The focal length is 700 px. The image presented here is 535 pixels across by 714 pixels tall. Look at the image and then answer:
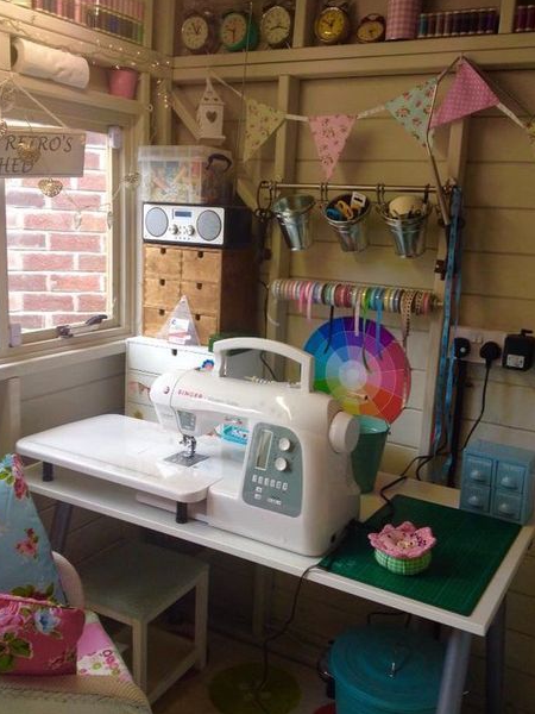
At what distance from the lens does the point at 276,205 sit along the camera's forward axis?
2139 mm

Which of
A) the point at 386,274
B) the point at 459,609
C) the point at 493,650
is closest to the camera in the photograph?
the point at 459,609

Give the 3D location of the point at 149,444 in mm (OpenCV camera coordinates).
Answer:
(-340, 251, 2012)

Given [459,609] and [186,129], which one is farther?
[186,129]

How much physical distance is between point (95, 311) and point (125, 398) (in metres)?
0.32

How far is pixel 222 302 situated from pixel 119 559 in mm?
920

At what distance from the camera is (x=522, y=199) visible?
1.97 metres

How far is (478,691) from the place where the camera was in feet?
7.32

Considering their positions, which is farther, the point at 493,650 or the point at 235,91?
the point at 235,91

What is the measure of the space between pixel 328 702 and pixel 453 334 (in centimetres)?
125

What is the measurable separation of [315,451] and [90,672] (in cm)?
70

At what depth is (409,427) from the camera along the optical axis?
2226mm

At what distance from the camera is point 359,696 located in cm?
179

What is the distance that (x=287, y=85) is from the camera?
2.20 metres

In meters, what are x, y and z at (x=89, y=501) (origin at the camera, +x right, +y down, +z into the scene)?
(-0.47, 0.38, 1.86)

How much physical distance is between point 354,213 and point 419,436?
0.73 meters

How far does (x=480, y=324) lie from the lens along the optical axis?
2074 mm

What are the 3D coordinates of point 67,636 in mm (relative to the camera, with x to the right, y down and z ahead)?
(-349, 485, 1219)

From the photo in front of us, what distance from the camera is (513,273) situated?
6.59ft

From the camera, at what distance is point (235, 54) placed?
2308mm

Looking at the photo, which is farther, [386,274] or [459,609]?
[386,274]

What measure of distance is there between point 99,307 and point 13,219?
48cm

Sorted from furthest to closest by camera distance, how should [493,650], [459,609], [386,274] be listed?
[386,274], [493,650], [459,609]
